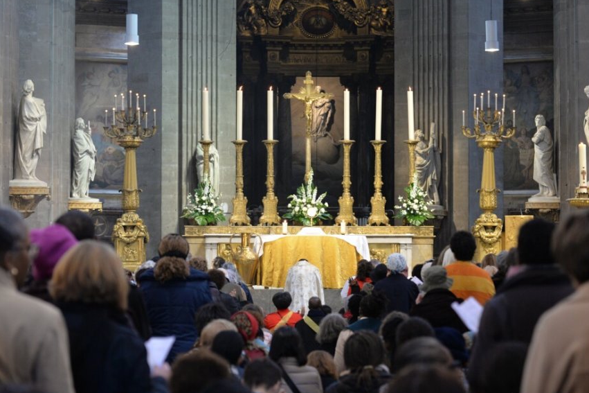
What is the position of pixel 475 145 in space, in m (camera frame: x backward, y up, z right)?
(-25.96, 1.05, 3.71)

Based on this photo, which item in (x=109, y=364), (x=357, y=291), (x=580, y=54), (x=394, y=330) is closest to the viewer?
(x=109, y=364)

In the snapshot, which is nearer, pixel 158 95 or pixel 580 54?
pixel 580 54

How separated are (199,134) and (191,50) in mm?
1809

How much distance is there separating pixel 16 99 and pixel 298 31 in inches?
497

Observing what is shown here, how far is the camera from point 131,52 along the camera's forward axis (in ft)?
87.7

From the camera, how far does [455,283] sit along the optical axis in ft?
27.5

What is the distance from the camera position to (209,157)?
968 inches

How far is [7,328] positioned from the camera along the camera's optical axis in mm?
4106

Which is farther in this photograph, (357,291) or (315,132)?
(315,132)

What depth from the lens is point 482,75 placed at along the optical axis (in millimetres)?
26436

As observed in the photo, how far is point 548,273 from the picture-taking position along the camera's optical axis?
513 centimetres

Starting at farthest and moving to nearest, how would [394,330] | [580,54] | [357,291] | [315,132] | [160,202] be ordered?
[315,132], [160,202], [580,54], [357,291], [394,330]

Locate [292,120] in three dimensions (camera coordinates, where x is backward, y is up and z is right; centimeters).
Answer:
(-3097, 184, -5)

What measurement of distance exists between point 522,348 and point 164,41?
2250 cm

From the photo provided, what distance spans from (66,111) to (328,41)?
1000 cm

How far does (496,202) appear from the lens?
21792 mm

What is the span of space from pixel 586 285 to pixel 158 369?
2.04 meters

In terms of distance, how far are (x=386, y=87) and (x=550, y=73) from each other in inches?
166

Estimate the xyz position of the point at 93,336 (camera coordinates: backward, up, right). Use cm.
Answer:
(-461, -51, -73)

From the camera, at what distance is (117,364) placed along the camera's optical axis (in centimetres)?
458

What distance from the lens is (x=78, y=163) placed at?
23004mm
